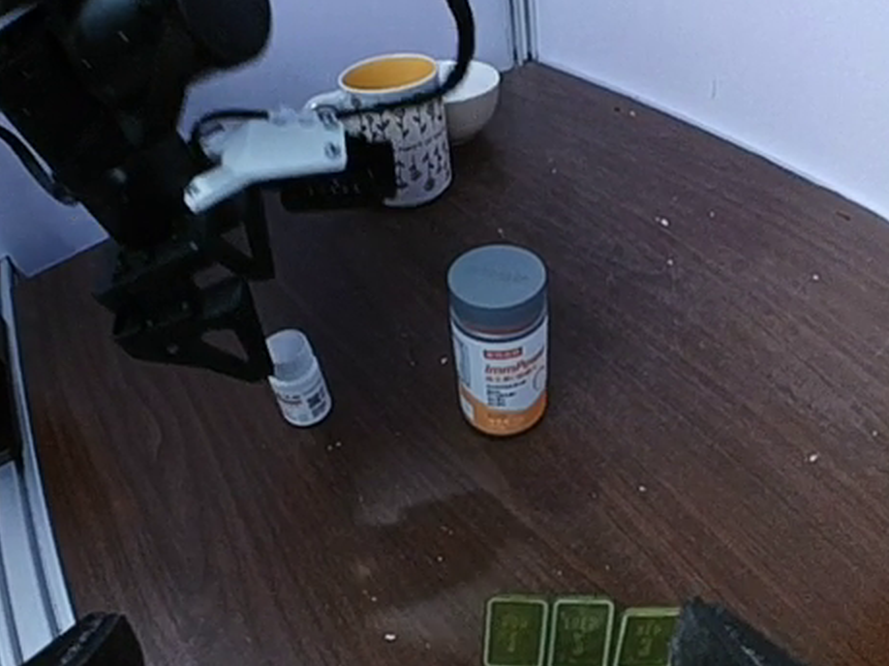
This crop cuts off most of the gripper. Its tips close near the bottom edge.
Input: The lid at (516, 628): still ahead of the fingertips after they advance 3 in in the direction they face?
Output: Yes
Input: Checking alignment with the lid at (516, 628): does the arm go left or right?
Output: Right
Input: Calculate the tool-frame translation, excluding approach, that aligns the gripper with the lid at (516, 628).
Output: Right: 2.0 in, down: 5.9 in
